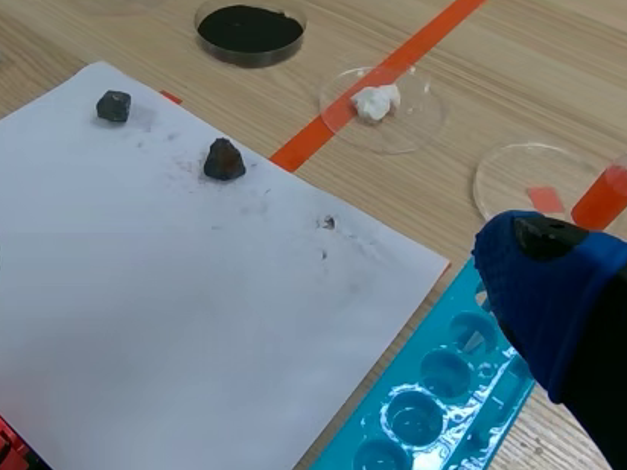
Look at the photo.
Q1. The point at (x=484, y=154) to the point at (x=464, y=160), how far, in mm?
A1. I'd say 16mm.

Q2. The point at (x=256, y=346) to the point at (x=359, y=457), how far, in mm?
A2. I'd say 88mm.

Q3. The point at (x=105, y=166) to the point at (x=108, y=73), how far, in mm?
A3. I'd say 94mm.

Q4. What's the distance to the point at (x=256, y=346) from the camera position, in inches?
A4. Around 12.1in.

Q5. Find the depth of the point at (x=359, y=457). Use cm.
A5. Roughly 23.9cm from the viewpoint.

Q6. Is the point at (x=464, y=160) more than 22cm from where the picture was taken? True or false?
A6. True.

